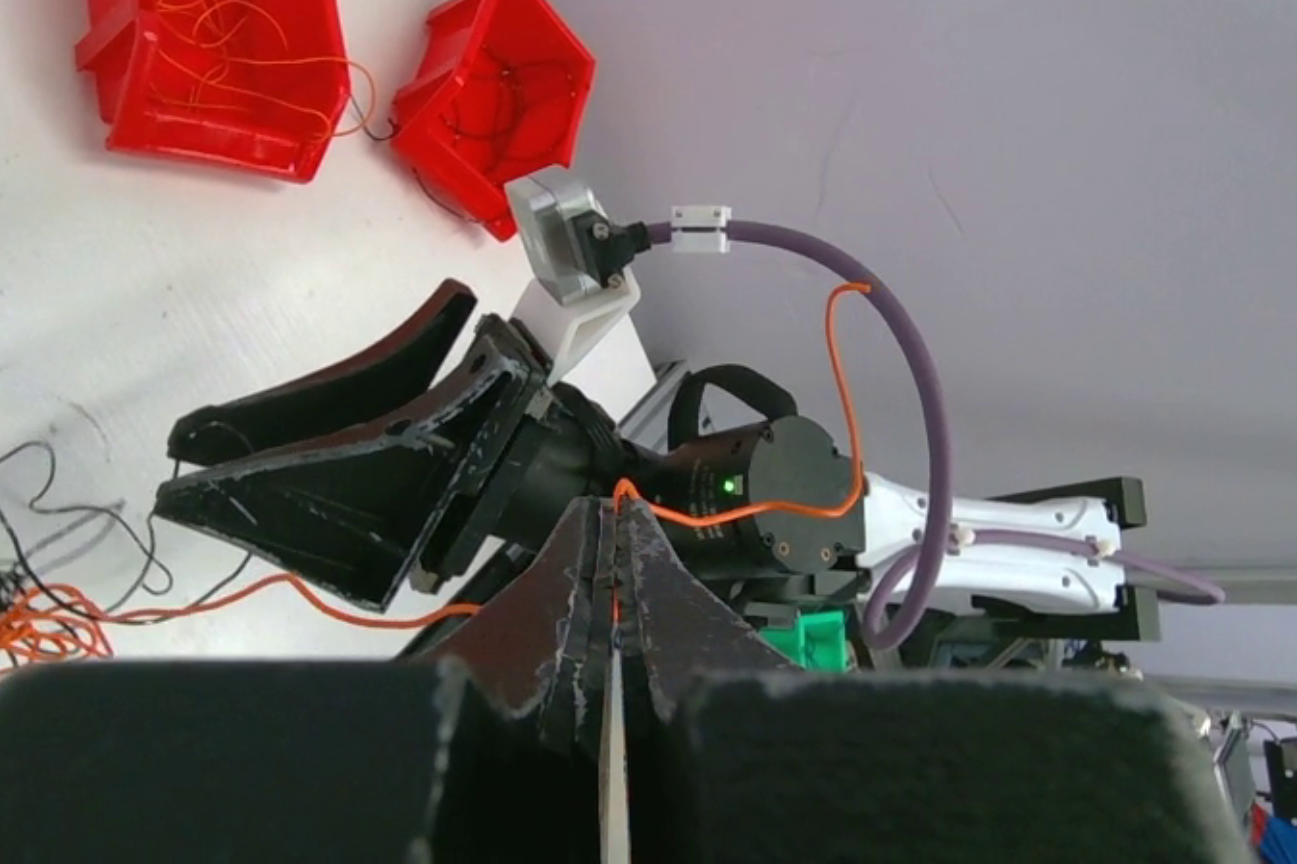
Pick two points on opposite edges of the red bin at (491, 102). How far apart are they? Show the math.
Actual size ≈ 14.0 cm
Opposite edges: (427, 38), (572, 153)
Size in pixels = √((572 - 427)² + (153 - 38)²) = 185 px
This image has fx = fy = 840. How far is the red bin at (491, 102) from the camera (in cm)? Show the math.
Distance from the camera = focal length × actual size / size in pixels = 840 × 14.0 / 185 = 63.6 cm
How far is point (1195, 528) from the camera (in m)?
0.737
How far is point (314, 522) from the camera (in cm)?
27.3
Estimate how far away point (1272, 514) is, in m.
0.699
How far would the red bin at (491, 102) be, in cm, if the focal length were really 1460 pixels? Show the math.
Distance from the camera = focal length × actual size / size in pixels = 1460 × 14.0 / 185 = 110.5 cm
